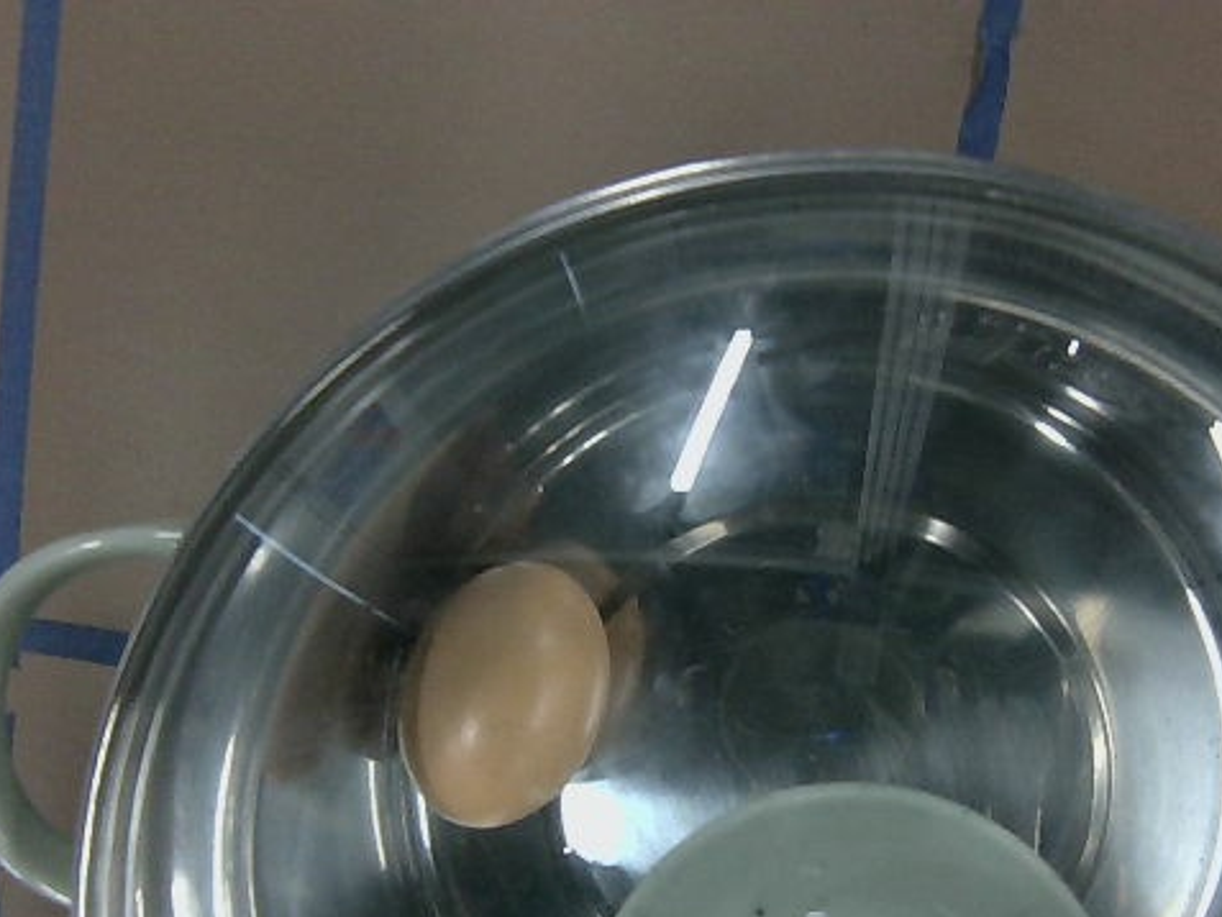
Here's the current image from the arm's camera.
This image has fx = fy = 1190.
i need the depth for the lid
Options: 0.13 m | 0.27 m
0.27 m

Camera distance of the pot handle?
Options: 0.21 m | 0.14 m | 0.31 m | 0.09 m
0.21 m

How wide is the tan egg located at (511, 659), for grasping purposes?
Options: 0.04 m | 0.02 m | 0.07 m | 0.01 m
0.04 m

How long is the tan egg located at (511, 659) from one end to the other?
Options: 0.06 m | 0.11 m
0.06 m

Checking: how far is the tan egg located at (511, 659) from my camera right now?
Options: 0.10 m | 0.25 m | 0.15 m | 0.39 m
0.25 m

